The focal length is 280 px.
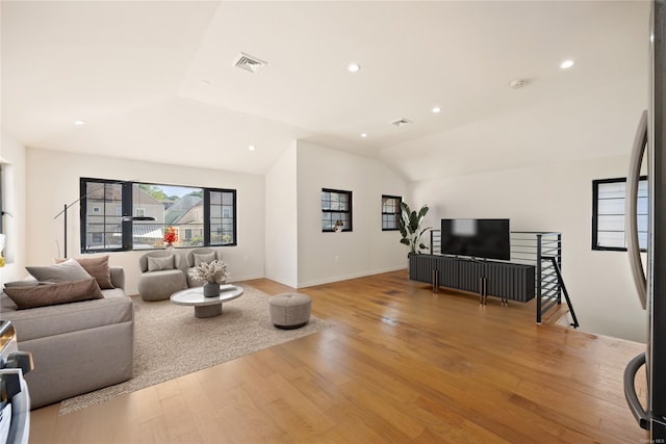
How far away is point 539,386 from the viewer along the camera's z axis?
2312mm

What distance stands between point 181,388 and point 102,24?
2923 mm

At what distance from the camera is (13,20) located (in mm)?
1879

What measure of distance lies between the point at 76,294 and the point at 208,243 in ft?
12.5

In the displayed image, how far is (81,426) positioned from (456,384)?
278cm

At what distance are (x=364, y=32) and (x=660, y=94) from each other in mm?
2381

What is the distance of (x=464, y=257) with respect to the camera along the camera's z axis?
230 inches

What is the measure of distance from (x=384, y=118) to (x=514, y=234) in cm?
382

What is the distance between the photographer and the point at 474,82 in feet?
11.3

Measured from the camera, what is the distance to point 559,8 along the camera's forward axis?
7.44 ft

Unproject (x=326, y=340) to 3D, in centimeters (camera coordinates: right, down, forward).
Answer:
(-8, 138, 322)

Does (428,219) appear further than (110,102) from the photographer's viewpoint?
Yes

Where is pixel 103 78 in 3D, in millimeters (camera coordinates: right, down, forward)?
(-2330, -1458, 2814)

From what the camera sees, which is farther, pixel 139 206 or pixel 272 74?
pixel 139 206

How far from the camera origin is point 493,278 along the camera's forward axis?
15.2ft

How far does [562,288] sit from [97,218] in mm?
7831

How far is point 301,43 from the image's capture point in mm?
2664

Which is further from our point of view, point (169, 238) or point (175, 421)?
point (169, 238)

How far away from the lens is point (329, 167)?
6.17 m

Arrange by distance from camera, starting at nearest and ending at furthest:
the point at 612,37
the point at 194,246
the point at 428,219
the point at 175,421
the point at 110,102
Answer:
the point at 175,421, the point at 612,37, the point at 110,102, the point at 194,246, the point at 428,219

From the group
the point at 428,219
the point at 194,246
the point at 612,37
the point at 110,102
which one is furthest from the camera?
the point at 428,219

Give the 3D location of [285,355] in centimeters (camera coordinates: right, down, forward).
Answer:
(-49, 138, 288)

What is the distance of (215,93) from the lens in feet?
12.2
